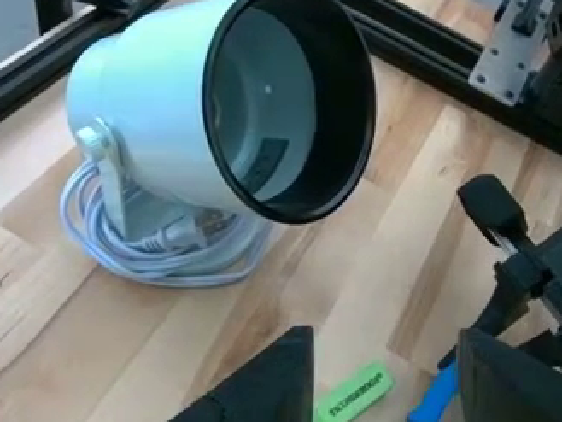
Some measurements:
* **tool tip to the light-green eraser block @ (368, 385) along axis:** 204 mm.
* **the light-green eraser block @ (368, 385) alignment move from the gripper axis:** 9 mm right, 142 mm down.
